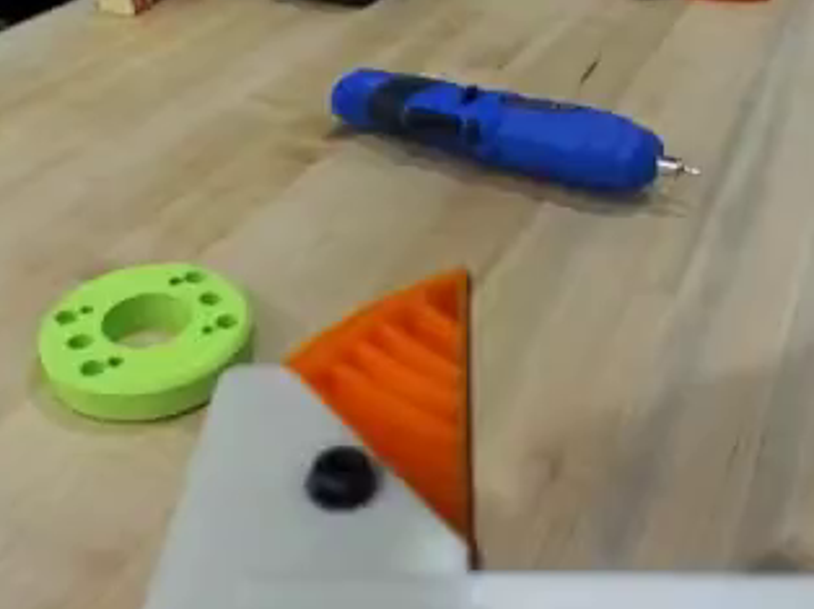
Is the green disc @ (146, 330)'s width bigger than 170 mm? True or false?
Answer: false
